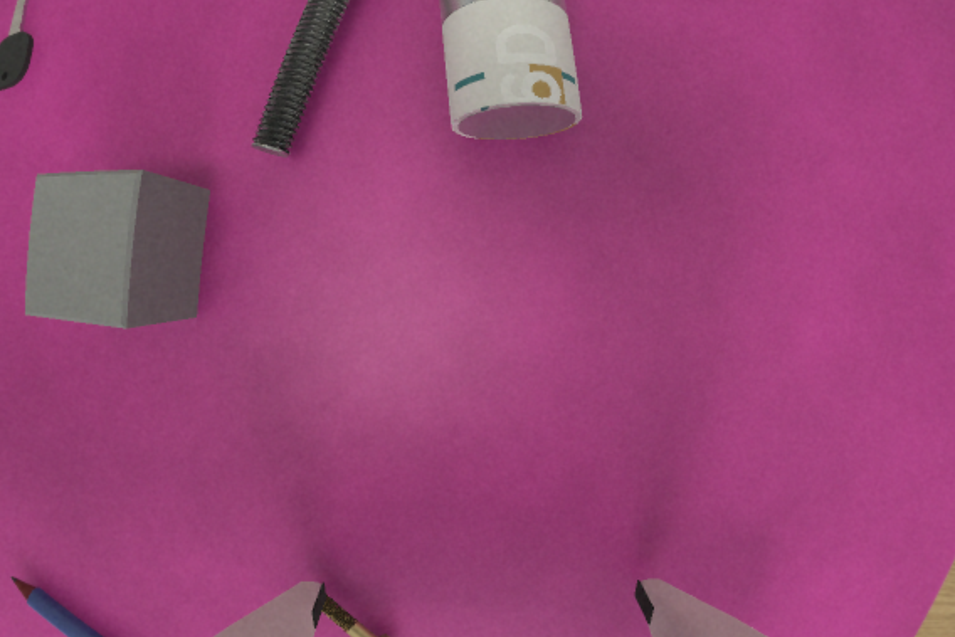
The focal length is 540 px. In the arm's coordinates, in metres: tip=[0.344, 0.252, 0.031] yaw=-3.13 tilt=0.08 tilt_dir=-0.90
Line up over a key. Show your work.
Key: at (14, 46)
Going straight down, the gripper lands at: (483, 581)
Offset right in the picture ≈ -0.185 m
Offset up in the picture ≈ 0.198 m
Picture right, in the arm's axes = (cos(yaw), sin(yaw)) = (cos(-3.13), sin(-3.13)) = (-1.000, -0.012)
Picture up, in the arm's axes = (-sin(yaw), cos(yaw)) = (0.012, -1.000)
Move = offset right × picture right + offset up × picture up = -0.185 × (-1.000, -0.012) + 0.198 × (0.012, -1.000) = (0.187, -0.196) m
Goal = tip + move = (0.344, 0.252) + (0.187, -0.196) = (0.531, 0.056) m
Length of the move = √(0.187² + (-0.196)²) = 0.271 m
Already lined up (within 0.02 m)? 0.271 ≥ 0.02, so no
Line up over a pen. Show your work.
Pen: at (84, 636)
Going straight down, the gripper lands at: (483, 581)
Offset right in the picture ≈ -0.164 m
Offset up in the picture ≈ -0.043 m
Picture right, in the arm's axes = (cos(yaw), sin(yaw)) = (cos(-3.13), sin(-3.13)) = (-1.000, -0.012)
Picture up, in the arm's axes = (-sin(yaw), cos(yaw)) = (0.012, -1.000)
Move = offset right × picture right + offset up × picture up = -0.164 × (-1.000, -0.012) + (-0.043) × (0.012, -1.000) = (0.163, 0.045) m
Goal = tip + move = (0.344, 0.252) + (0.163, 0.045) = (0.507, 0.297) m
Length of the move = √(0.163² + 0.045²) = 0.169 m
Already lined up (within 0.02 m)? 0.169 ≥ 0.02, so no
